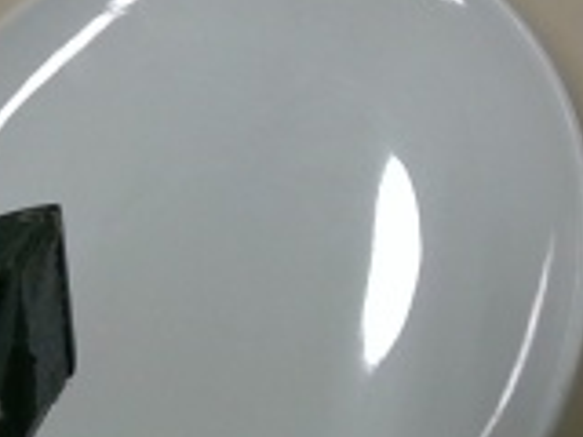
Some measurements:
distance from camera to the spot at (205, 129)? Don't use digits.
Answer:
twenty-two centimetres
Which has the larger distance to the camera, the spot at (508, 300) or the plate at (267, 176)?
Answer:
the plate at (267, 176)
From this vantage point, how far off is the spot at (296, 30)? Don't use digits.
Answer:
twenty-two centimetres
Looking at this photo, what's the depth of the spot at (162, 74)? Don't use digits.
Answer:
twenty-four centimetres
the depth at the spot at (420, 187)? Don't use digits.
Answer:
nineteen centimetres
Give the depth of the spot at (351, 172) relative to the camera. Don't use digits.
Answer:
twenty centimetres
